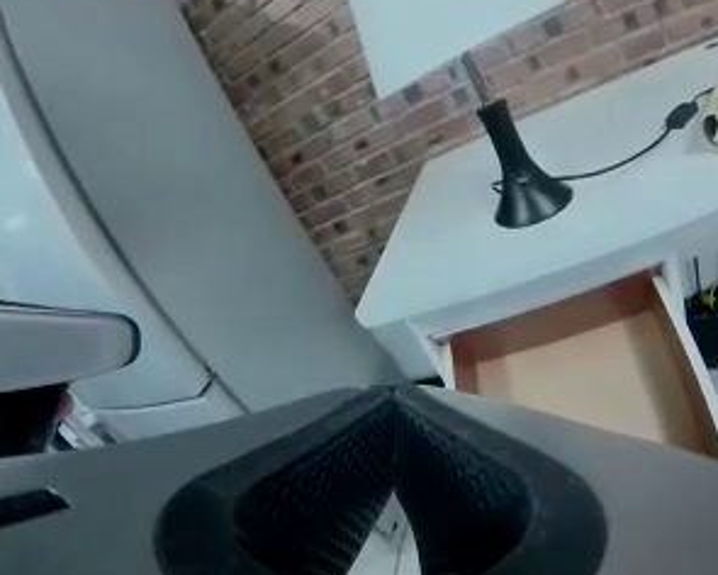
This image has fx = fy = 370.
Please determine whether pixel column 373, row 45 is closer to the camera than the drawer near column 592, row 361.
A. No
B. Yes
B.
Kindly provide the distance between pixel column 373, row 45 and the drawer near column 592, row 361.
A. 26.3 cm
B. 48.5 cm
B.
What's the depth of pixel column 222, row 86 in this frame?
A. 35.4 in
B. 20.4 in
A.
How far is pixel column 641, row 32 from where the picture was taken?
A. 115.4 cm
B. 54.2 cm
B.
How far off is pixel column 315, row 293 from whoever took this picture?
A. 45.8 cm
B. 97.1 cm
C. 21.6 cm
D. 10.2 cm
B.
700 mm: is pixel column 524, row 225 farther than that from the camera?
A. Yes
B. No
B.
